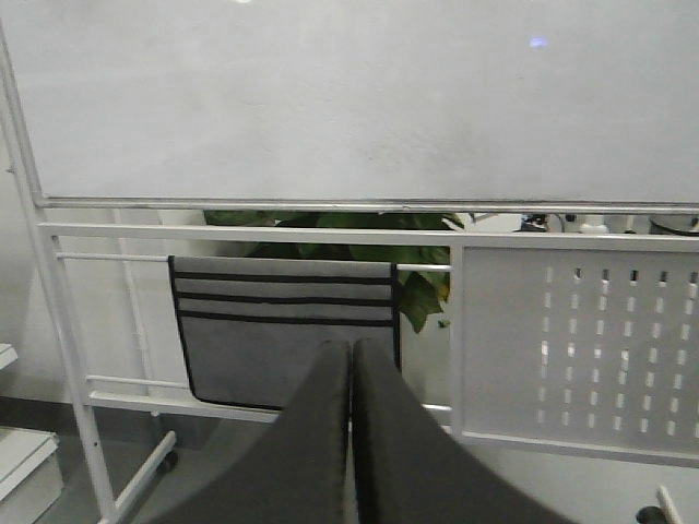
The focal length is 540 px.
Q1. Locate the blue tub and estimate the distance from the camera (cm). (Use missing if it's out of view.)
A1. missing

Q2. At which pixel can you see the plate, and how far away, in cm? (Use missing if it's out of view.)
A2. missing

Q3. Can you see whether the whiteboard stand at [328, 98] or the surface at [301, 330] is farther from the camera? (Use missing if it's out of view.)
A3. The surface at [301, 330]

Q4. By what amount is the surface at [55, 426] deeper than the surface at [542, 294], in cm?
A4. About 71.5 centimeters

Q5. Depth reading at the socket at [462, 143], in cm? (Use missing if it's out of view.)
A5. missing

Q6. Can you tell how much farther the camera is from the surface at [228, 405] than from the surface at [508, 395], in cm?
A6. About 14.6 centimeters

